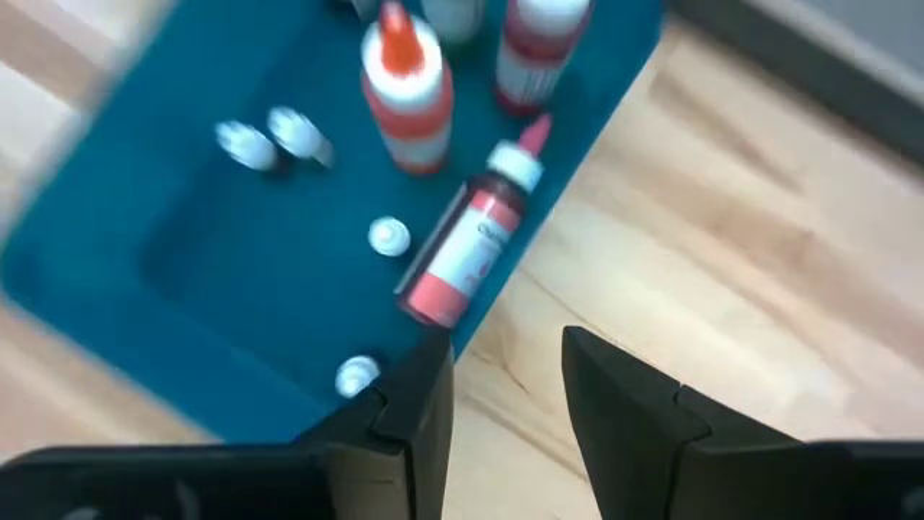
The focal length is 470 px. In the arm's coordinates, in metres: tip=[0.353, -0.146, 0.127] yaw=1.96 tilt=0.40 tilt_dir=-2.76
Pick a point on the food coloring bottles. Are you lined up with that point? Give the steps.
Food coloring bottles: pixel (465, 249)
Spot straight below the gripper: (486, 313)
Error right in the image: about -0.009 m
Error up in the image: about 0.028 m
Image right, in the arm's axes = (cos(yaw), sin(yaw)) = (cos(1.96), sin(1.96)) = (-0.379, 0.925)
Image up, in the arm's axes = (-sin(yaw), cos(yaw)) = (-0.925, -0.379)
Move = error right * image right + error up * image up = -0.009 * (-0.379, 0.925) + 0.028 * (-0.925, -0.379) = (-0.022, -0.019) m
Goal = tip + move = (0.353, -0.146) + (-0.022, -0.019) = (0.331, -0.165) m
Distance to move = sqrt((-0.022)^2 + (-0.019)^2) = 0.029 m
Lined up (within 0.02 m)? 0.029 >= 0.02, so no
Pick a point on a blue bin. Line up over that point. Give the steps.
Blue bin: pixel (189, 247)
Spot straight below the gripper: (486, 313)
Error right in the image: about -0.156 m
Error up in the image: about 0.031 m
Image right, in the arm's axes = (cos(yaw), sin(yaw)) = (cos(1.96), sin(1.96)) = (-0.379, 0.925)
Image up, in the arm's axes = (-sin(yaw), cos(yaw)) = (-0.925, -0.379)
Move = error right * image right + error up * image up = -0.156 * (-0.379, 0.925) + 0.031 * (-0.925, -0.379) = (0.030, -0.156) m
Goal = tip + move = (0.353, -0.146) + (0.030, -0.156) = (0.383, -0.302) m
Distance to move = sqrt(0.030^2 + (-0.156)^2) = 0.159 m
Already lined up (within 0.02 m)? 0.159 >= 0.02, so no
